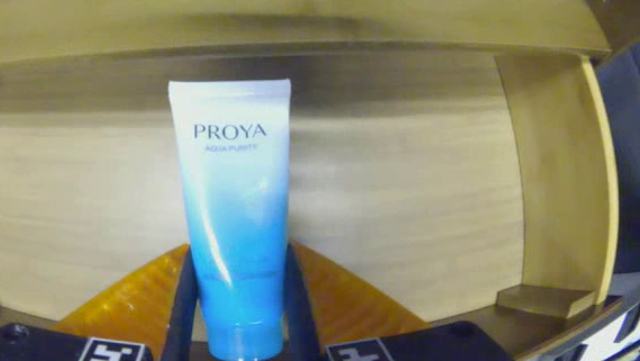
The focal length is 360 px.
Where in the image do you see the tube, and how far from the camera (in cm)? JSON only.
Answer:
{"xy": [234, 209], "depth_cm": 11.3}

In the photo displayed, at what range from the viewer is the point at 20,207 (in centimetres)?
21.5

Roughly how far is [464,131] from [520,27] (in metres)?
0.116

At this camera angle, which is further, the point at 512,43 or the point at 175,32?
the point at 512,43

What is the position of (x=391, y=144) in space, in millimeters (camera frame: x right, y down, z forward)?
(53, -29, 265)

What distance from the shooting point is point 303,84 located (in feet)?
0.854

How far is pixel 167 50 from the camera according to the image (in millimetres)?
142

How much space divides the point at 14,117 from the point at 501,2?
0.379 m

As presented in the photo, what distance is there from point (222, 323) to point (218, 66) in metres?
0.209

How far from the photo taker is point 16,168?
21.6 cm

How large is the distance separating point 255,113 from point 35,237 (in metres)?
0.242

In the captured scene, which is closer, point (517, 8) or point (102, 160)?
point (517, 8)

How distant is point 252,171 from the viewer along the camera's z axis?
0.110 m

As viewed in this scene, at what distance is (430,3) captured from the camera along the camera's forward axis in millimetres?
166

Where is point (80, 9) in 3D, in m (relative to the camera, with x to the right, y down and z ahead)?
(-0.122, -0.097, 0.135)

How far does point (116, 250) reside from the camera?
22.8cm

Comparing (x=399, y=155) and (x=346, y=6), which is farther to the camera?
(x=399, y=155)

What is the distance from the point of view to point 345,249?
0.253m
